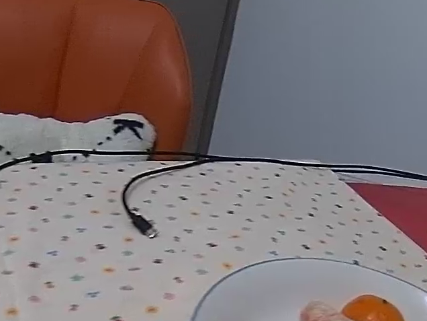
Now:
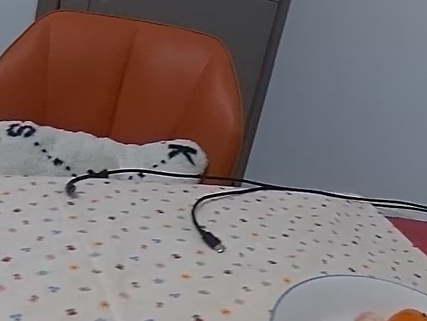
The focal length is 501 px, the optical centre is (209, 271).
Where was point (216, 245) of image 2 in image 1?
[147, 230]
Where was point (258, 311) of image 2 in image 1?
[188, 307]
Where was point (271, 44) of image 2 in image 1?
[229, 10]
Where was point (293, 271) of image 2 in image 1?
[236, 254]
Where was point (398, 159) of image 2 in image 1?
[365, 120]
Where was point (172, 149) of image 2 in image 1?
[118, 125]
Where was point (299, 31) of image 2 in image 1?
out of view
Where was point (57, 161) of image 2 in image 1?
out of view
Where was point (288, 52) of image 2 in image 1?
[247, 17]
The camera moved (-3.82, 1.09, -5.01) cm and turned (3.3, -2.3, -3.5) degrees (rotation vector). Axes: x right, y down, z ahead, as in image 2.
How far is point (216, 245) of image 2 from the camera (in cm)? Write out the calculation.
Match in image 1: (147, 230)
Lens distortion: small
With the camera's turn undone = (147, 230) rotated by (-3.3, 2.3, 3.5) degrees = (169, 256)
Parallax in x = 169 - 216 = -47 px
Pixels from centre = 169 - 209 = -40 px
Depth = (focal length * move right - pixels from centre * move ahead) / parallax = (501 * (-3.82) - (-40) * (-5.01)) / (-47) = (-1913.82 - 200.4) / (-47) = -2114.22 / (-47) = 45.0 cm
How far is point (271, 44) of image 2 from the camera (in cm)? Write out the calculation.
Match in image 1: (229, 10)
Lens distortion: too large to triangulate
Depth by eye ≈ 174.8 cm
